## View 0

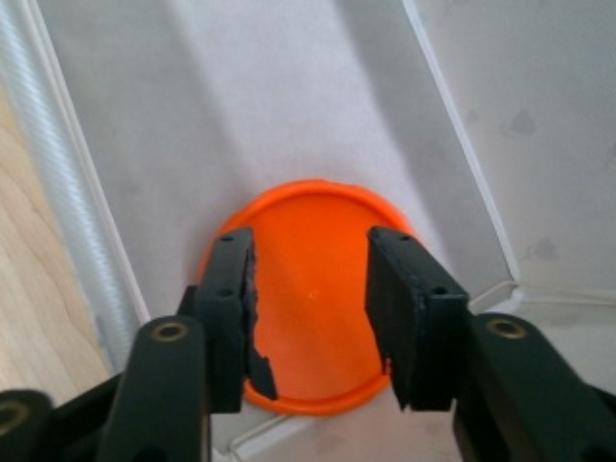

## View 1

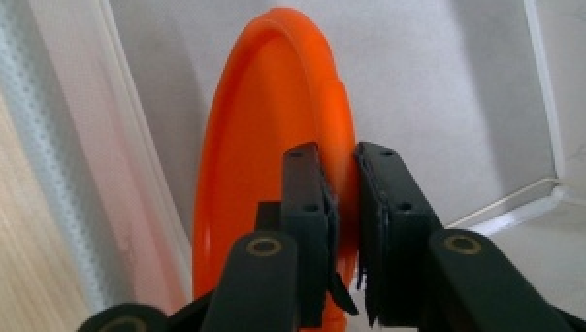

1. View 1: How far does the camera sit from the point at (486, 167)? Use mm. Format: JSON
{"estimate_mm": 295}
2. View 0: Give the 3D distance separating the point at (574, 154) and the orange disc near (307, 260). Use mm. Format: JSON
{"estimate_mm": 182}
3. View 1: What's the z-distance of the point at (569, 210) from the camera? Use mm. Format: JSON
{"estimate_mm": 295}
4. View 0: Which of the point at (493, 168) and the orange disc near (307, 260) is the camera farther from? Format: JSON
{"estimate": "point at (493, 168)"}
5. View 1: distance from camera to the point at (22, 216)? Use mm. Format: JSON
{"estimate_mm": 233}
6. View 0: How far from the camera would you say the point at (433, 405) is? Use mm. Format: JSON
{"estimate_mm": 77}
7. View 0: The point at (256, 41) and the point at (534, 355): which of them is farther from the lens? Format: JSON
{"estimate": "point at (256, 41)"}
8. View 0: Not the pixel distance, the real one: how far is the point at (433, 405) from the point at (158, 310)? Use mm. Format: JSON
{"estimate_mm": 213}
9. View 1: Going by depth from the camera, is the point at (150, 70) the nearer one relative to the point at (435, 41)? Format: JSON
{"estimate": true}
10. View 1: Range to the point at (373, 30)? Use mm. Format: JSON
{"estimate_mm": 264}
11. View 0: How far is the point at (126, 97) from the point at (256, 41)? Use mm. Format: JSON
{"estimate_mm": 100}
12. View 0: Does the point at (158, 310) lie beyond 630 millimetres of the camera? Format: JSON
{"estimate": false}
